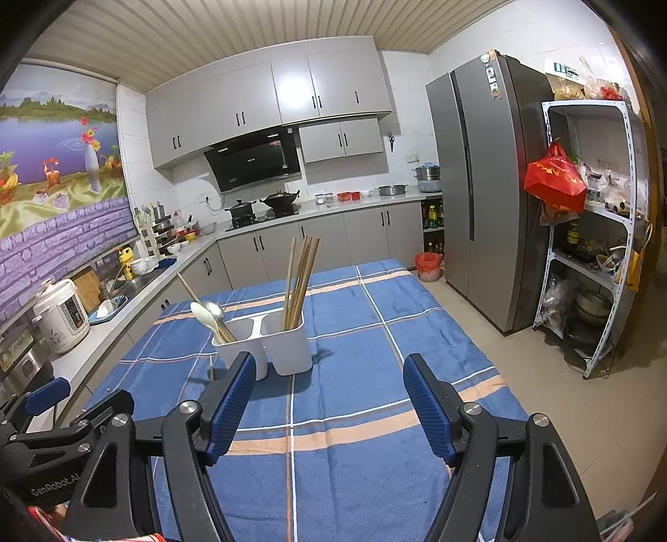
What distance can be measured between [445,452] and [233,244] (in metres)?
2.393

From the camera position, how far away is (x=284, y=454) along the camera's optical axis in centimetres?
27.6

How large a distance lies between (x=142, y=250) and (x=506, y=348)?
9.282 feet

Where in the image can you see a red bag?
(555,179)

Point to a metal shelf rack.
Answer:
(592, 234)

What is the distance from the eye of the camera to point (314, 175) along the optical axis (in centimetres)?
255.0

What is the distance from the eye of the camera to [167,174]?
222.3cm

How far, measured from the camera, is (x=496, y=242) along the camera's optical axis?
132.2cm

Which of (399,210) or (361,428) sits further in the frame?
(399,210)

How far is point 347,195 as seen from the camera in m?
2.521

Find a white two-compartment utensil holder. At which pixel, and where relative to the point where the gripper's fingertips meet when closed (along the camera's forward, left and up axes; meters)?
(267, 344), offset (0.249, 0.096, -0.049)

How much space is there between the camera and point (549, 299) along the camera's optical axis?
116.4 centimetres

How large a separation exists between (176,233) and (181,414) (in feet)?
8.777

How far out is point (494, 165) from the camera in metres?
1.118

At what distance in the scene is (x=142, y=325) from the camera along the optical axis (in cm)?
98.0

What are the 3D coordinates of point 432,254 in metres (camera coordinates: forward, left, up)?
(2.301, -0.992, 0.326)

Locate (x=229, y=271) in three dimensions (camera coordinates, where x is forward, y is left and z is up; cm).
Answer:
(233.2, 95.5, 16.3)

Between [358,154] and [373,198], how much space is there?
0.479 metres

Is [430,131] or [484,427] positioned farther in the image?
[430,131]

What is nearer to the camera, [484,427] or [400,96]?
[484,427]
